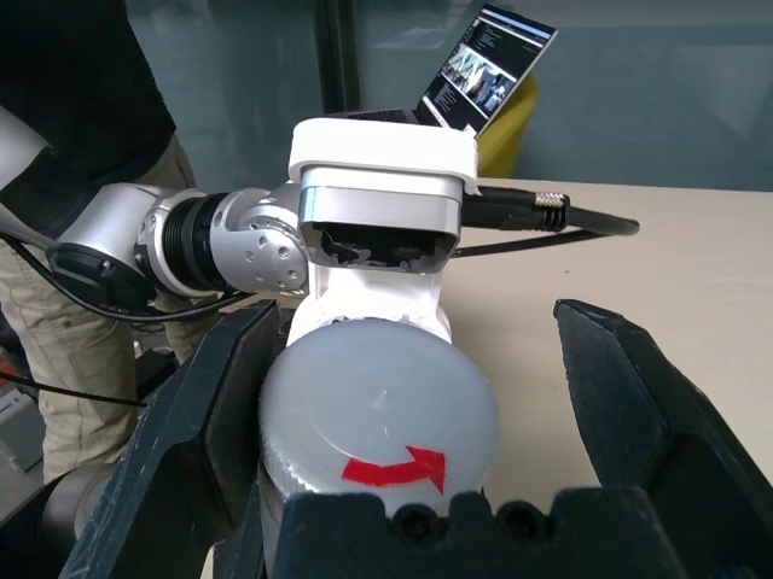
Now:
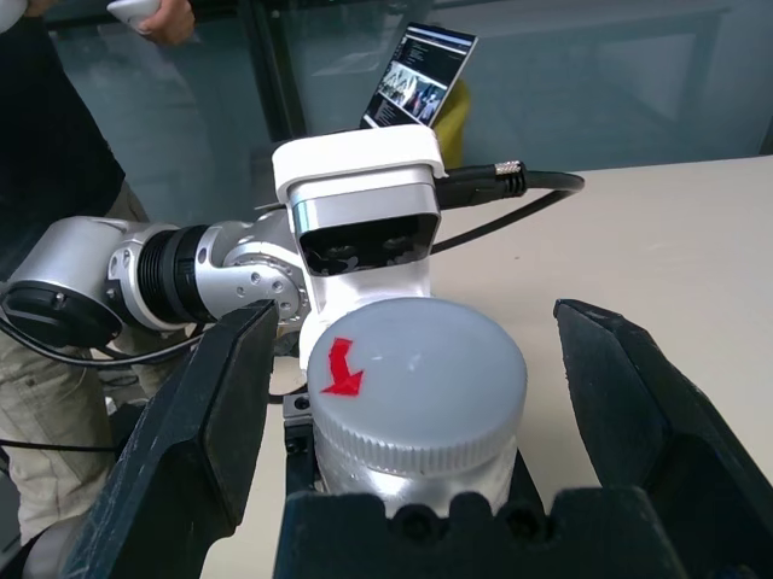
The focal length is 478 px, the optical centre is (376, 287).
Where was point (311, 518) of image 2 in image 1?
on the gripper
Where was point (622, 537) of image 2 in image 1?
on the gripper
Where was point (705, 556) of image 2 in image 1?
on the gripper
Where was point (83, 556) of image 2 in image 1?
on the gripper
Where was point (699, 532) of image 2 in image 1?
on the gripper
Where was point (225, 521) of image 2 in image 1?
on the gripper
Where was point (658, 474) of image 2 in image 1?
on the gripper
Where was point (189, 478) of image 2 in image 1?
on the gripper
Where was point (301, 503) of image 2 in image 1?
on the gripper
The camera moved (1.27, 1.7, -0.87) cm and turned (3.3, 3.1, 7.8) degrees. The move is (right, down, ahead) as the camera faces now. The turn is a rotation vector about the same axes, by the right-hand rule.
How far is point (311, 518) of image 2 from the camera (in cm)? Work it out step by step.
Match in image 1: it moves with the camera, so can't triangulate
Depth ≈ 6.2 cm
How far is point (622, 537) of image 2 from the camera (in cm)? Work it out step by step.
Match in image 1: it moves with the camera, so can't triangulate
Depth ≈ 5.7 cm
